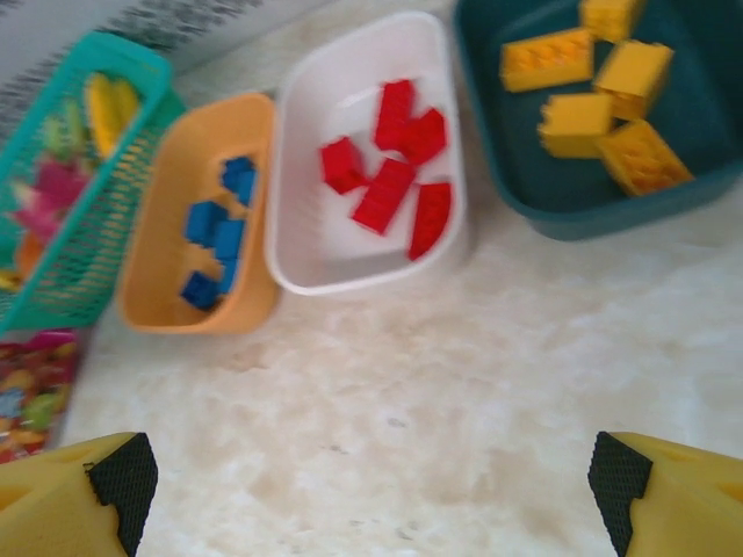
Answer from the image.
Relative to the jaws and in their own frame, the orange-yellow plastic brick at [555, 58] is 6 inches to the right, 3 inches up and 13 inches forward.
Right now, the dark teal container at [569, 200] is 12 inches from the gripper tips.
Measured against the claw, the white container at [320, 254] lies left.
Only counting the approach direction, the white container at [320, 254] is forward of the fingertip plane by 13 inches.
